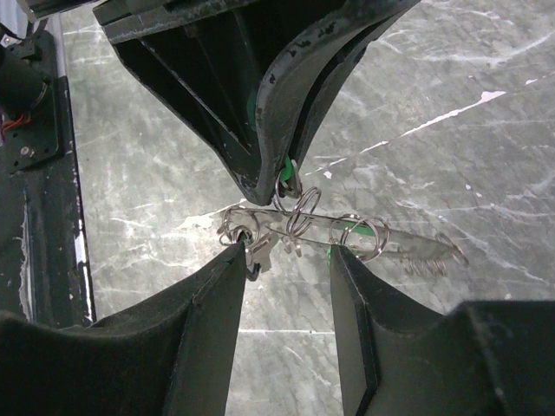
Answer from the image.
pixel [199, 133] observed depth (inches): 6
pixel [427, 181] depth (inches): 13
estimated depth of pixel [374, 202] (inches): 13
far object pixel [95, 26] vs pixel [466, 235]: pixel [95, 26]
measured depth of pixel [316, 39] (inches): 3
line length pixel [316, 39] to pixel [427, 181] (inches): 11
